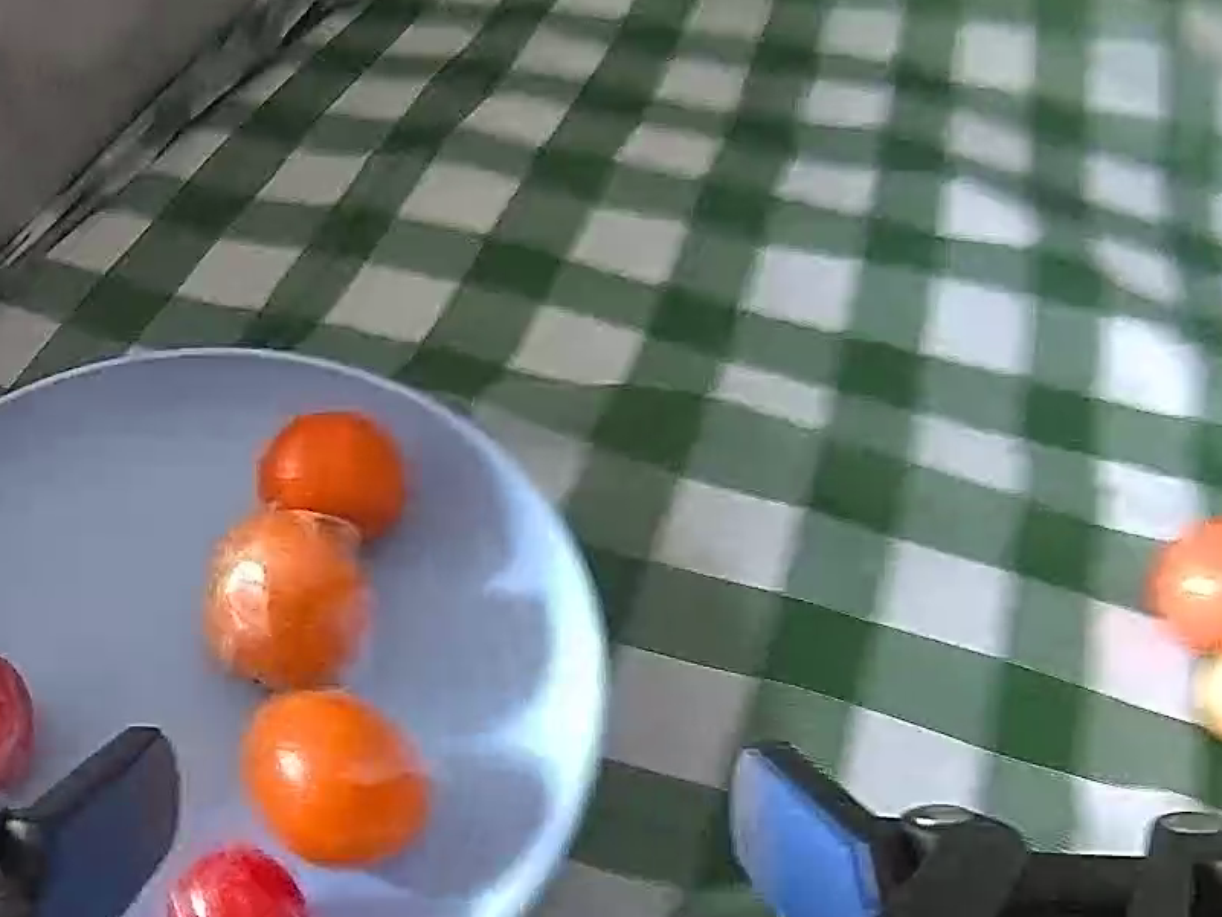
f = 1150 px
farther of the plate @ (52, 533) and the large orange @ (331, 774)	the plate
Distance (the plate @ (52, 533), the large orange @ (331, 774))	4 inches
